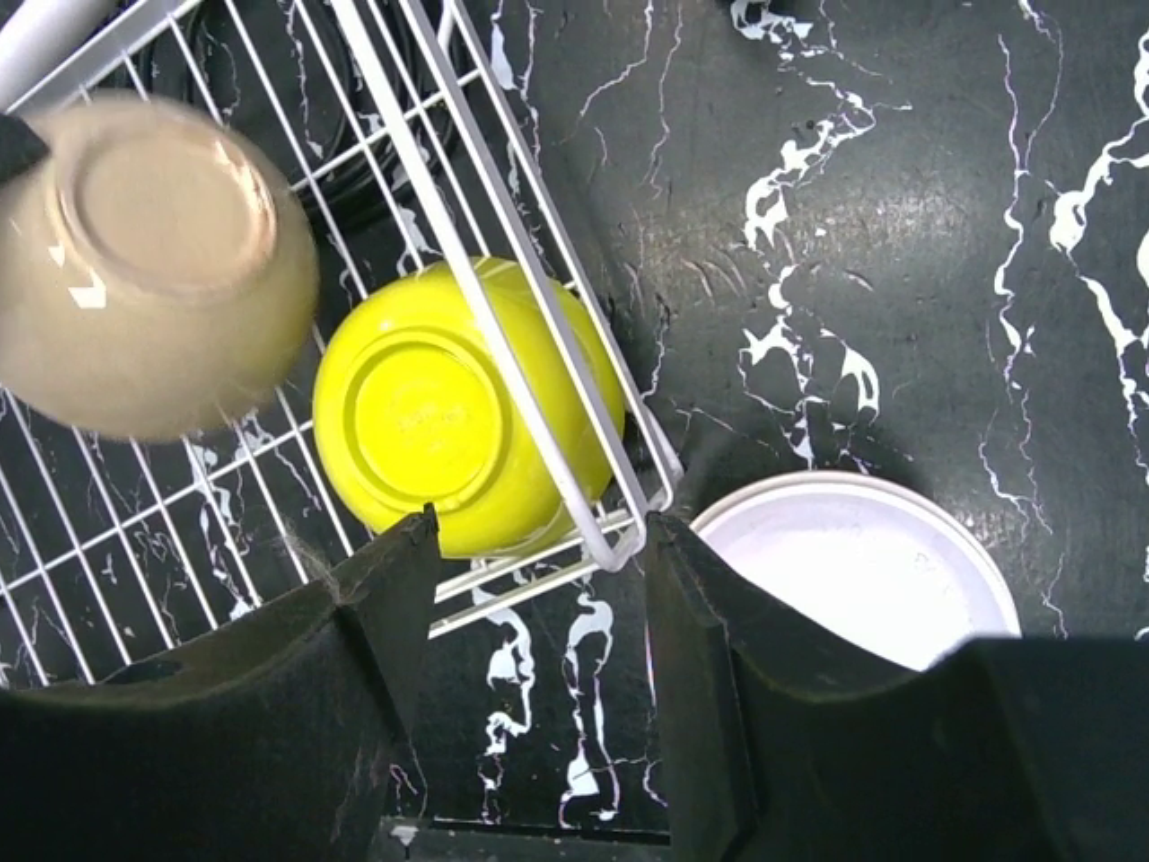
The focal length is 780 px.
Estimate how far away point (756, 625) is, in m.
0.088
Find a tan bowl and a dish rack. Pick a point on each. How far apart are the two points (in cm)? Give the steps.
Tan bowl: pixel (133, 277), depth ≈ 21.7 cm
Dish rack: pixel (6, 588), depth ≈ 42.4 cm
Gap across the image ≈ 22.9 cm
Depth gap = 42.4 - 21.7 = 20.7 cm
Straight-line distance = √(gap across the image² + depth gap²) = √(22.9² + 20.7²) = 30.9 cm
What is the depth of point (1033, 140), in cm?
27.5
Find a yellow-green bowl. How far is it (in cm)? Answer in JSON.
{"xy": [424, 440], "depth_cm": 25.0}
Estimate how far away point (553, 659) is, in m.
0.349
